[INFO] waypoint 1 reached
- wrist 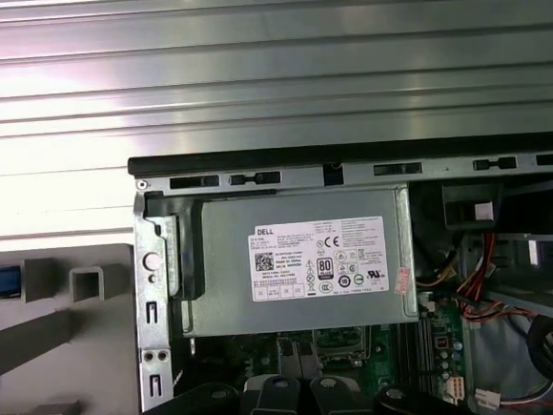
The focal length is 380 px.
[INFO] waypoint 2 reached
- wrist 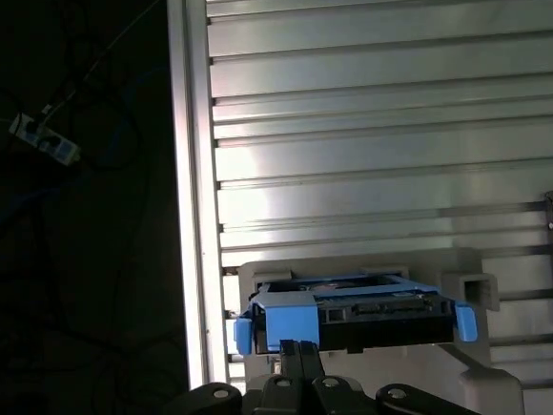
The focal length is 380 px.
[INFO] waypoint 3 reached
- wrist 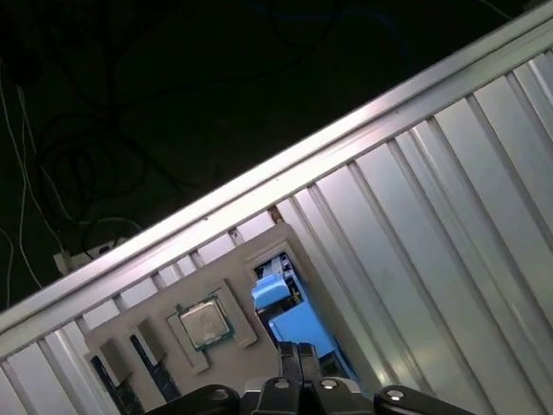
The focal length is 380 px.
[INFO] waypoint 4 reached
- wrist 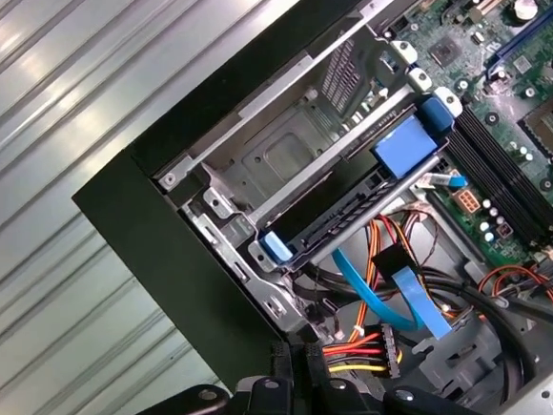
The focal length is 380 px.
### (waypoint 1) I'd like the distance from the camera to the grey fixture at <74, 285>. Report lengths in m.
Its depth is about 0.326 m.

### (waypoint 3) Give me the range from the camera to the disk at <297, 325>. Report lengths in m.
The disk at <297, 325> sits about 0.174 m away.

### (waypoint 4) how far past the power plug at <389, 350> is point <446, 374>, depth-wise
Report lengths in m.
Point <446, 374> sits 0.105 m further back.

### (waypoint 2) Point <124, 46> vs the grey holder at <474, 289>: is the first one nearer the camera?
no

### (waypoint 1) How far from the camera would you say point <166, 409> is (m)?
I'd estimate 0.094 m.

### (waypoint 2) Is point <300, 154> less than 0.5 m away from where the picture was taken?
yes

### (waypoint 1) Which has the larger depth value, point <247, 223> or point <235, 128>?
The farther one is point <235, 128>.

